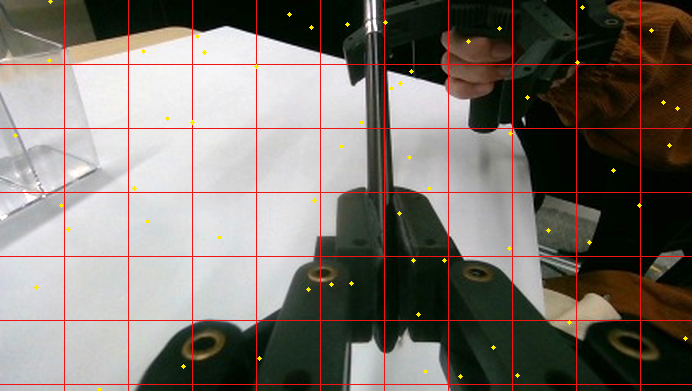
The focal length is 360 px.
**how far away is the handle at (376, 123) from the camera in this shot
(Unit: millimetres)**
About 115 millimeters from the camera.

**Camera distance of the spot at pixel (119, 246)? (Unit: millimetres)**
The depth is 205 millimeters.

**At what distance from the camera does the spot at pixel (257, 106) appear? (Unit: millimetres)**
Approximately 380 millimeters.

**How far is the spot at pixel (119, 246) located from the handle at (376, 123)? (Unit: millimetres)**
My estimate is 177 millimeters.

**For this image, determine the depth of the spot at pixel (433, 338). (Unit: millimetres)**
Roughly 81 millimeters.

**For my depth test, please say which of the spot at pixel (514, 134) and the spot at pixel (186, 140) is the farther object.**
I think the spot at pixel (514, 134).

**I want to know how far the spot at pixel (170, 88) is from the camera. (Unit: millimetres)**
It's 374 millimeters away.

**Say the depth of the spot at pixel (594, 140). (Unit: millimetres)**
The spot at pixel (594, 140) sits about 334 millimeters away.

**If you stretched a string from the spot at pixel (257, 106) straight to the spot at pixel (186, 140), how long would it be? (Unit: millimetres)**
Close to 99 millimeters.

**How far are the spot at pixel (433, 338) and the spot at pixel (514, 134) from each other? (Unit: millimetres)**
Approximately 419 millimeters.

